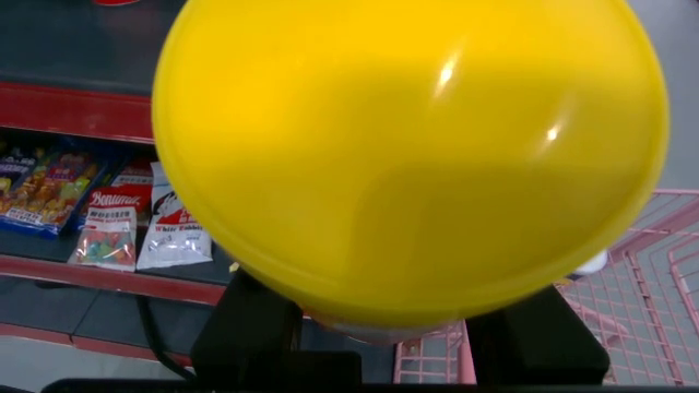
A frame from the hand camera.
the spot at pixel <52, 305> camera range: 103.2 cm
further back: the snack packets @ <142, 218> or the spot at pixel <64, 326>: The spot at pixel <64, 326>
sensor-to-spot at pixel <51, 56> distance: 33.8 cm
depth at the spot at pixel <111, 132>: 31.5 cm
the spot at pixel <67, 168> distance from lens: 75.8 cm
depth reading for the spot at pixel <82, 69>: 32.4 cm
distance from the spot at pixel <52, 305> to the snack packets @ <142, 218>: 62.4 cm
range to the spot at pixel <95, 345>: 100.4 cm
